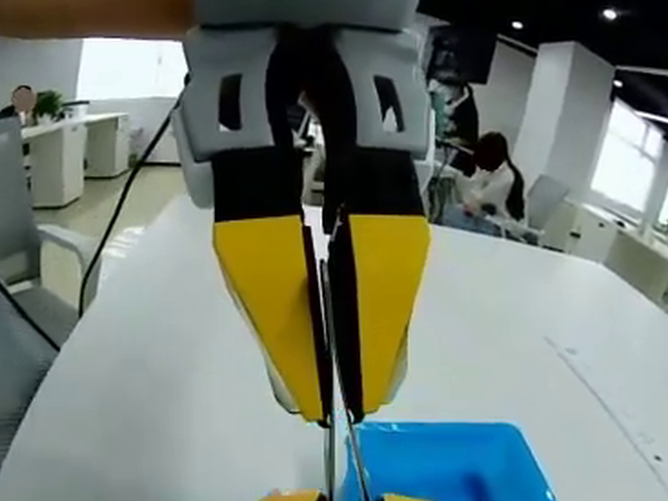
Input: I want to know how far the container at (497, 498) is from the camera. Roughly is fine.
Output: Maybe 21 cm.
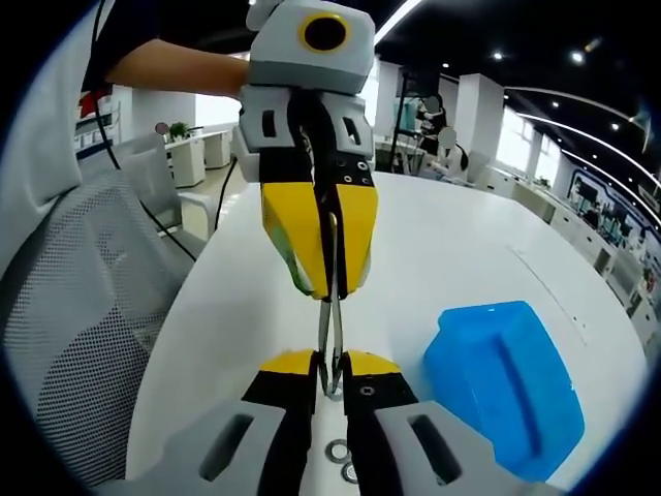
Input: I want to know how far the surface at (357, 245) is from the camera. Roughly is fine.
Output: Maybe 9 cm.
